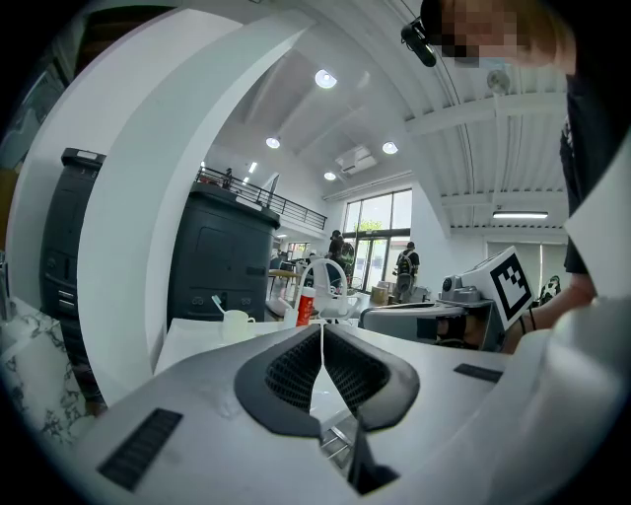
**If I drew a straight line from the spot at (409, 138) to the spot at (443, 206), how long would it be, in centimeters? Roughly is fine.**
199 centimeters

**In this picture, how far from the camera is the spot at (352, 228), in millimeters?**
6785 millimeters

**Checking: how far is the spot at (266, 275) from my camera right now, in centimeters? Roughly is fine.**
79 centimeters

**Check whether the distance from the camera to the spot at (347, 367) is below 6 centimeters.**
no

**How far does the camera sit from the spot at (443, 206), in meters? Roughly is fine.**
2.52 meters

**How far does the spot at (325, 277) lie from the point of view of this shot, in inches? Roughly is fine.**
50 inches

